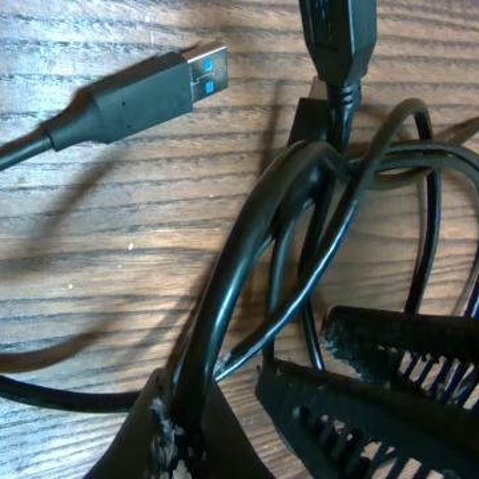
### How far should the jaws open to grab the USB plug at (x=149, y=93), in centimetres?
1.4 centimetres or so.

